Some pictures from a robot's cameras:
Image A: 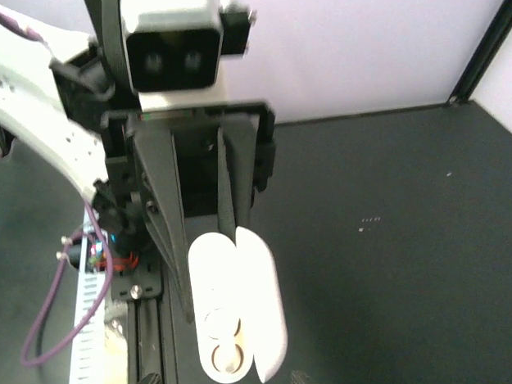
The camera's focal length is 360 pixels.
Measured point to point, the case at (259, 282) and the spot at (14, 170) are 25.4 in apart.
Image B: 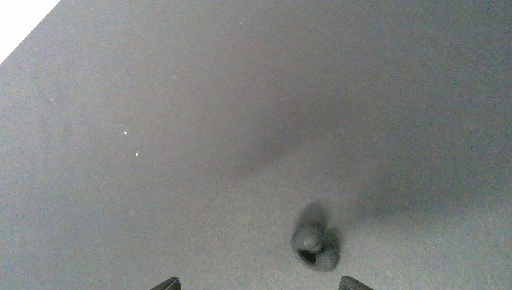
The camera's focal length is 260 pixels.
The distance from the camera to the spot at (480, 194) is 4.8 in.
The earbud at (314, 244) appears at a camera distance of 5.6 in.
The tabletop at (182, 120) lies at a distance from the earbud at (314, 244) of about 4.9 in.
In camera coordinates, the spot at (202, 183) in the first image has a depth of 8.3 in.
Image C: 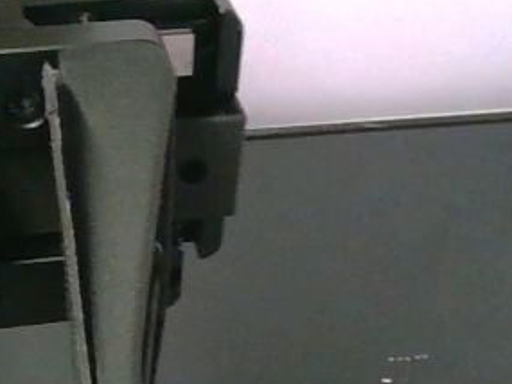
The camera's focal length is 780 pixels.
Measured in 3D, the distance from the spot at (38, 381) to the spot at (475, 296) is 13.8 in.
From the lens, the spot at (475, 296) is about 25.4 in away.
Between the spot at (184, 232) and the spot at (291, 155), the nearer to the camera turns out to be the spot at (184, 232).
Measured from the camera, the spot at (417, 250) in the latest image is 26.5 in away.
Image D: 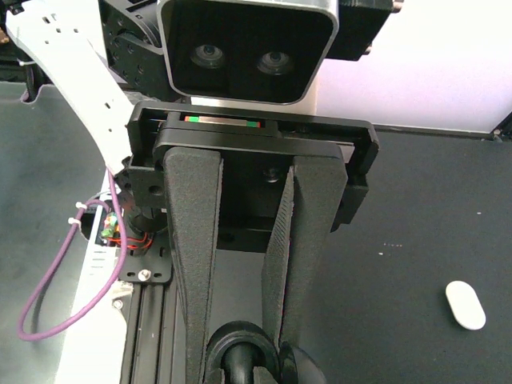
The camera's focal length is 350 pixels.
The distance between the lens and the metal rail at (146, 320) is 16.8 in.
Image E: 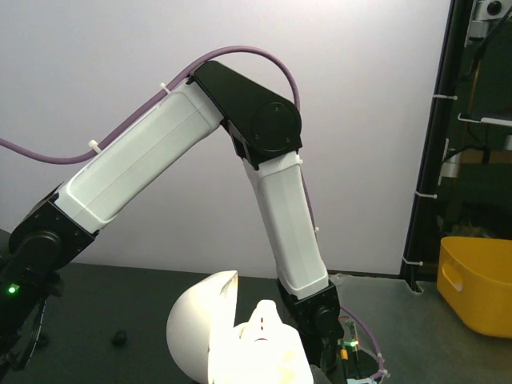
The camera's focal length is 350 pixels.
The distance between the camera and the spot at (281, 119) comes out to 14.0 in.
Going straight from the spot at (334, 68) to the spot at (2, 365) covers 27.8 in.
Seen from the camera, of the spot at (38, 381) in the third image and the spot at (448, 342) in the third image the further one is the spot at (448, 342) in the third image.
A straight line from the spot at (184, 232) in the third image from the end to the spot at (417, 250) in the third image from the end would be 20.9 in long.
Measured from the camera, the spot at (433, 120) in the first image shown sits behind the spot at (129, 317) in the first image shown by 13.2 in.
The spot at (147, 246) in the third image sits 5.1 in from the camera.
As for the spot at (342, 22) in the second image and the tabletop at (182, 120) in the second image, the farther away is the tabletop at (182, 120) in the second image.
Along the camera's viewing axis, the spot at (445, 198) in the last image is 30.3 in out.
